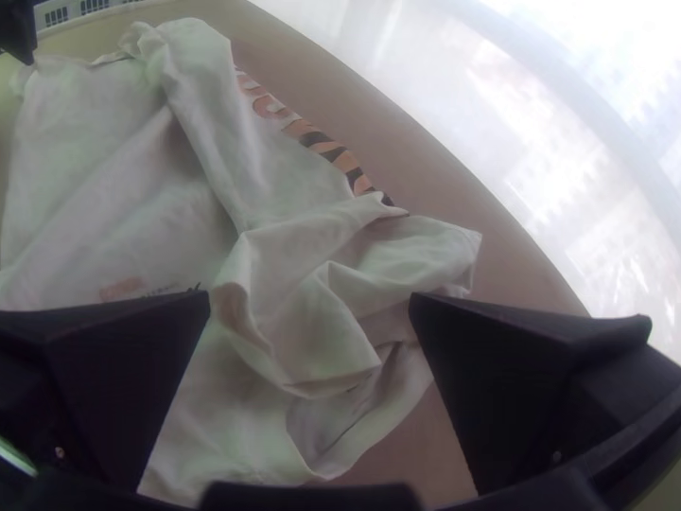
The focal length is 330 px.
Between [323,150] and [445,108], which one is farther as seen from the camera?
[445,108]

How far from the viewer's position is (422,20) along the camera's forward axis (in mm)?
522

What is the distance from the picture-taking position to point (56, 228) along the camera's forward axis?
18.5 cm

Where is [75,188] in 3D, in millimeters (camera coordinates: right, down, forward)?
(-253, -56, 229)

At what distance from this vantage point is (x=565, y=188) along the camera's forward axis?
487 millimetres

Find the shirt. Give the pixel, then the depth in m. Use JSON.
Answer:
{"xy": [322, 275], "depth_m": 0.200}

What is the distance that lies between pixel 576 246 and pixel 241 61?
67.9 cm

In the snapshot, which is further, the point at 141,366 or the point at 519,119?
the point at 519,119

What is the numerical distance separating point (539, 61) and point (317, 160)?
456 millimetres

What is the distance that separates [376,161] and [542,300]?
27.1cm

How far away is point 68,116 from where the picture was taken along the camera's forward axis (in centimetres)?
25.4

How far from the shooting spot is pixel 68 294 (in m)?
0.177

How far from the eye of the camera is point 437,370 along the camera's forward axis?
0.306 ft

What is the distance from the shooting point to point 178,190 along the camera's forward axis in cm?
25.6

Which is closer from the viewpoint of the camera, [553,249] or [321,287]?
[321,287]

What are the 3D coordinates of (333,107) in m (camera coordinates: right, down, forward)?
(-0.007, -0.199, 0.406)

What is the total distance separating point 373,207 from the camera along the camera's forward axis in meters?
0.255

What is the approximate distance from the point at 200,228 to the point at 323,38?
736mm
